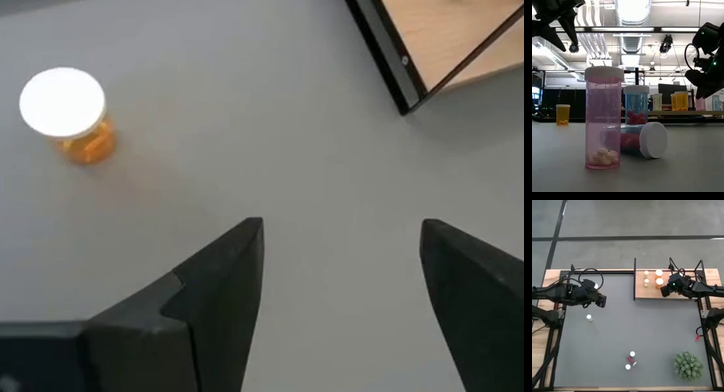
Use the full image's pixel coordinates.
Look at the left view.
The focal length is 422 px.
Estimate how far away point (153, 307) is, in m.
0.061
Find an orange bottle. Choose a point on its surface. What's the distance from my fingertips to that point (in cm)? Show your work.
Where the fingertips would meet: pixel (344, 236), depth: about 11.0 cm
Orange bottle: pixel (69, 118), depth: about 24.3 cm
Forward = object depth - fingertip depth = 24.3 - 11.0 = 13.3 cm
Right of the fingertips: about -14.8 cm
Down from the fingertips: about -4.5 cm
Straight-line distance = sqrt(forward^2 + right^2 + down^2) = sqrt(13.3^2 + (-14.8)^2 + (-4.5)^2) = 20.4 cm
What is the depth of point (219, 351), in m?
0.069
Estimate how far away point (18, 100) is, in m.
0.302
